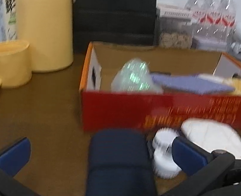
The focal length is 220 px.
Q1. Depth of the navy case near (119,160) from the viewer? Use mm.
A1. Approximately 236 millimeters.

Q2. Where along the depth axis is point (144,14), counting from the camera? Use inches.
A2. Approximately 23.4 inches.

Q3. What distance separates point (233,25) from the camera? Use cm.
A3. Approximately 68.8 centimeters.

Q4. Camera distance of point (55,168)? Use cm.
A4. Approximately 25.7 centimeters.

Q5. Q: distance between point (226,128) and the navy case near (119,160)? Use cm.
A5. Approximately 16.2 centimeters.

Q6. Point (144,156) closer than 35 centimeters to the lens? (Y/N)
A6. Y.

